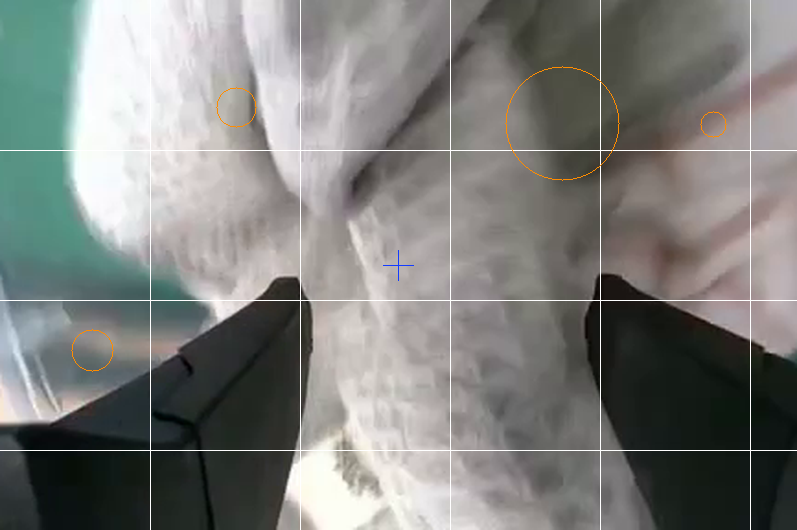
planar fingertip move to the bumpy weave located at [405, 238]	left 8 millimeters / up 12 millimeters
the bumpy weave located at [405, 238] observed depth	109 millimeters
